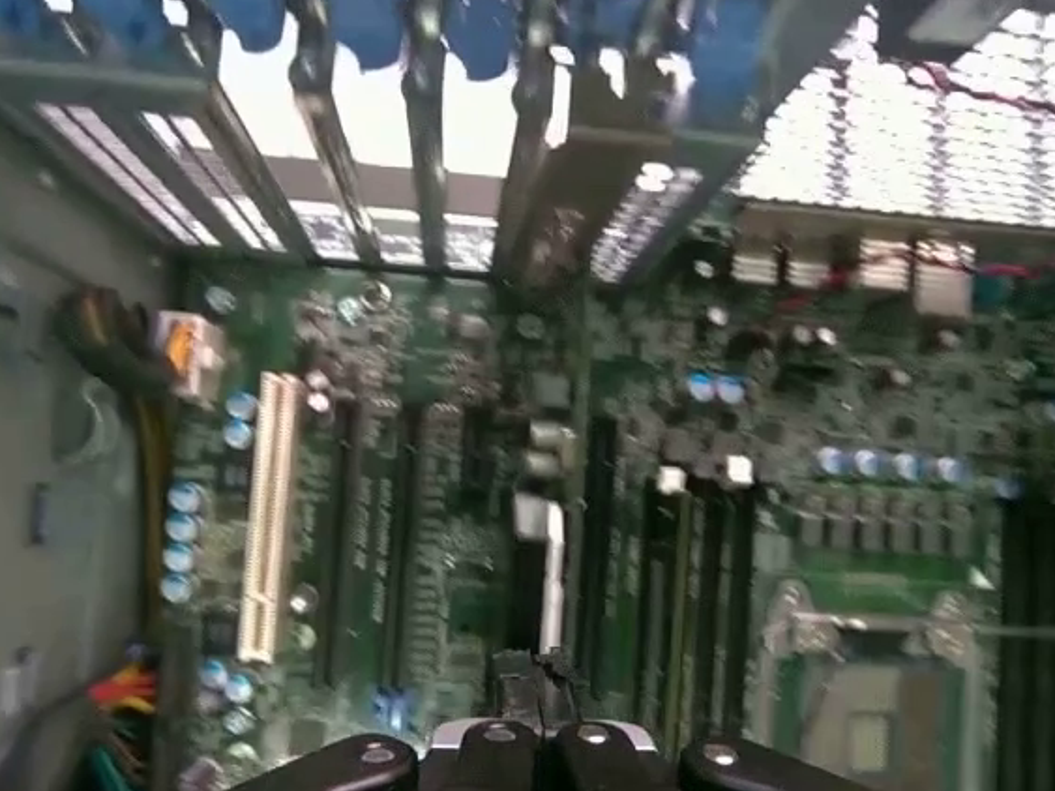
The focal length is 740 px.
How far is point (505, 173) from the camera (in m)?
0.168
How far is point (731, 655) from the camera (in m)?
0.239
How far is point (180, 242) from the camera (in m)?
0.222
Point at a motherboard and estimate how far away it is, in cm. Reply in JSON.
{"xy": [722, 484], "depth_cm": 23.0}
